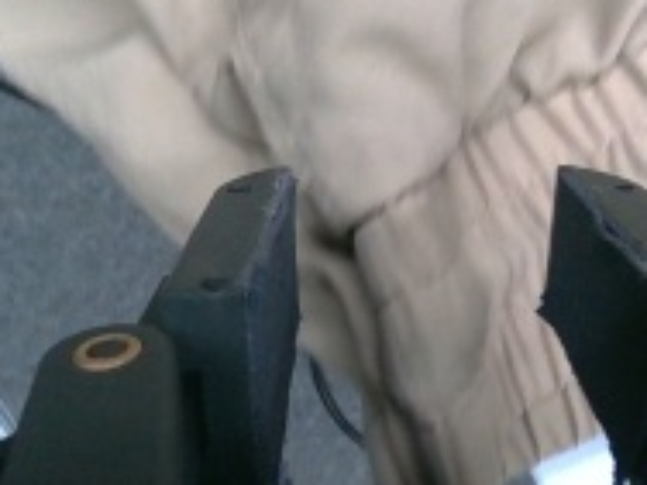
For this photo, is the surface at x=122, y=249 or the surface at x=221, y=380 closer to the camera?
surface at x=221, y=380

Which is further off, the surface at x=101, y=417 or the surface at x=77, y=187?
surface at x=77, y=187

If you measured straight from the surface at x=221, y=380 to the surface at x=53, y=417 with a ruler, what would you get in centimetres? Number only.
1.8

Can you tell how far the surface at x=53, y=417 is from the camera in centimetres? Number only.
6.6

